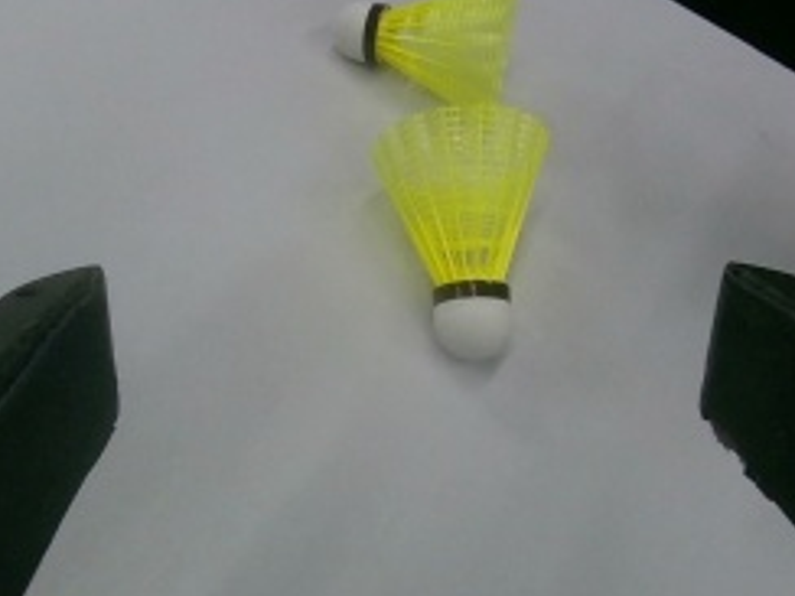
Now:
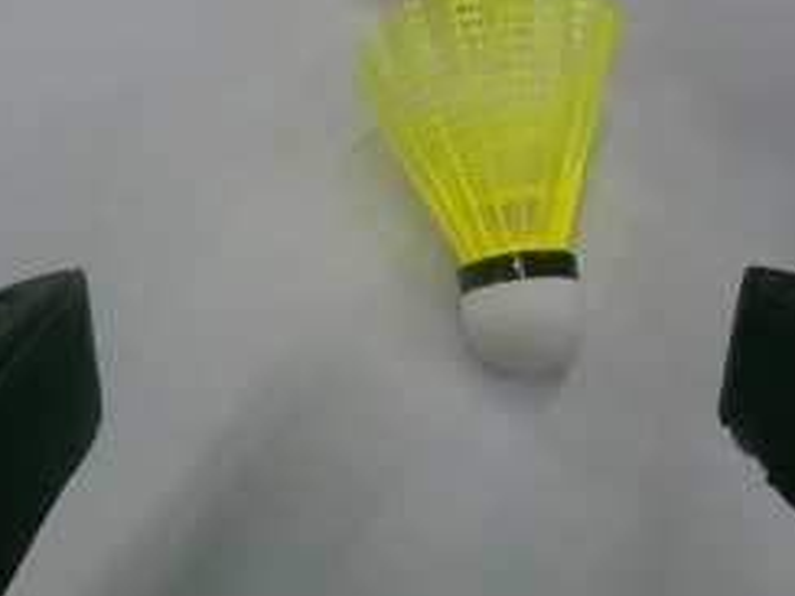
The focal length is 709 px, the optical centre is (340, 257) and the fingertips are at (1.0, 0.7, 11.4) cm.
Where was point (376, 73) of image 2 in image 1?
[389, 156]
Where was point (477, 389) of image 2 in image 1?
[438, 370]
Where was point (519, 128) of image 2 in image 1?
[479, 202]
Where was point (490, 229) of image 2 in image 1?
[456, 264]
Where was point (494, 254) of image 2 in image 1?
[457, 280]
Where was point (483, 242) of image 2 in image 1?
[451, 272]
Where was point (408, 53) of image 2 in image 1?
[412, 146]
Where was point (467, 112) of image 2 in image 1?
[447, 188]
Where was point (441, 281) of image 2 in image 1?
[419, 296]
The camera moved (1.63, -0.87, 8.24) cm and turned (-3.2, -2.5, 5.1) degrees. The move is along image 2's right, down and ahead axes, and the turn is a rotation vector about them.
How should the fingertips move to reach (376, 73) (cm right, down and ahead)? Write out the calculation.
Same point in image 1: (389, 156)
Lens distortion: small
Without the rotation = (389, 156) rotated by (3.2, 2.5, -5.1) degrees = (410, 109)
Parallax in y = 109 - 73 = 36 px
Pixels from centre = 109 - 257 = -148 px
Depth = (focal length * move down - pixels from centre * move ahead) / parallax = (709 * (-0.87) - (-148) * 8.24) / 36 = (-616.83 - (-1219.52)) / 36 = 602.69 / 36 = 16.7 cm
Right of the camera = (x - centre x) * depth / focal length = (376 - 340) * 16.7 / 709 = 0.8 cm
Down from the camera = (y - centre y) * depth / focal length = (73 - 257) * 16.7 / 709 = -4.3 cm
From the fingertips = (right, down, depth) - fingertips = (0.8, -4.3, 16.7) - (1.0, 0.7, 11.4) = (-0.2, -5.0, 5.3) cm
Would closing now pinch that exact spot? no
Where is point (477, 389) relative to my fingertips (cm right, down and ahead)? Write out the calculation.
Same point in image 1: (438, 370)
Lens distortion: small
Without the rotation = (438, 370) rotated by (3.2, 2.5, -5.1) degrees = (477, 320)
Parallax in y = 320 - 389 = -69 px
Pixels from centre = 320 - 257 = 63 px
Depth = (focal length * move down - pixels from centre * move ahead) / parallax = (709 * (-0.87) - 63 * 8.24) / (-69) = (-616.83 - 519.12) / (-69) = -1135.95 / (-69) = 16.5 cm
Right of the camera = (x - centre x) * depth / focal length = (477 - 340) * 16.5 / 709 = 3.2 cm
Down from the camera = (y - centre y) * depth / focal length = (389 - 257) * 16.5 / 709 = 3.1 cm
From the fingertips = (right, down, depth) - fingertips = (3.2, 3.1, 16.5) - (1.0, 0.7, 11.4) = (2.2, 2.4, 5.1) cm
Would closing now pinch that exact spot? no
